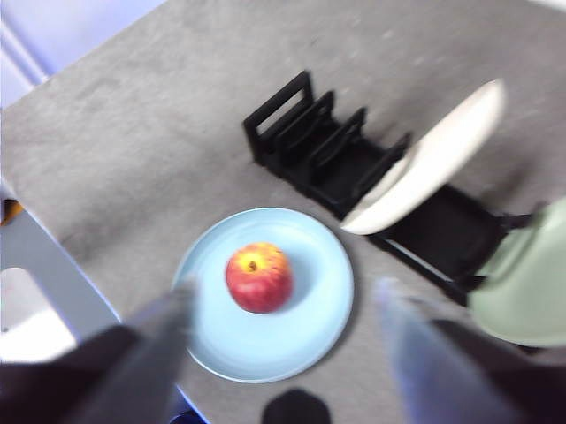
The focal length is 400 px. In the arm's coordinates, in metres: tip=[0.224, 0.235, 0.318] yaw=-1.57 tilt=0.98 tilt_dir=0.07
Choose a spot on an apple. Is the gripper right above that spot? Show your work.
Apple: pixel (258, 276)
Going straight down, the gripper lands at: (315, 410)
Gap right in the image ≈ -0.051 m
Gap up in the image ≈ 0.114 m
Image right, in the arm's axes = (cos(yaw), sin(yaw)) = (cos(-1.57), sin(-1.57)) = (0.001, -1.000)
Image up, in the arm's axes = (-sin(yaw), cos(yaw)) = (1.000, 0.001)
Move = gap right × image right + gap up × image up = -0.051 × (0.001, -1.000) + 0.114 × (1.000, 0.001) = (0.114, 0.051) m
Goal = tip + move = (0.224, 0.235) + (0.114, 0.051) = (0.338, 0.286) m
Distance to move = √(0.114² + 0.051²) = 0.125 m
Lined up (within 0.02 m)? 0.125 ≥ 0.02, so no
